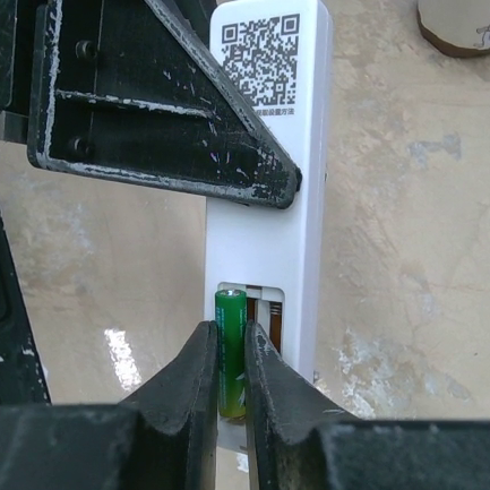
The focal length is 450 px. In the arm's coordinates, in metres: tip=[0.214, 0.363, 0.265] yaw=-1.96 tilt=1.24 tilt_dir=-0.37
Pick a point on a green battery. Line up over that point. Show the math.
Green battery: at (231, 302)
Going straight down, the gripper lands at: (232, 331)
Gap right in the image ≈ 0.001 m
Gap up in the image ≈ 0.006 m
Image right, in the arm's axes = (cos(yaw), sin(yaw)) = (cos(-1.96), sin(-1.96)) = (-0.379, -0.925)
Image up, in the arm's axes = (-sin(yaw), cos(yaw)) = (0.925, -0.379)
Move = gap right × image right + gap up × image up = 0.001 × (-0.379, -0.925) + 0.006 × (0.925, -0.379) = (0.005, -0.003) m
Target = tip + move = (0.214, 0.363) + (0.005, -0.003) = (0.219, 0.360) m
Distance to move = √(0.005² + (-0.003)²) = 0.006 m
Lined up already (within 0.02 m)? 0.006 < 0.02, so yes
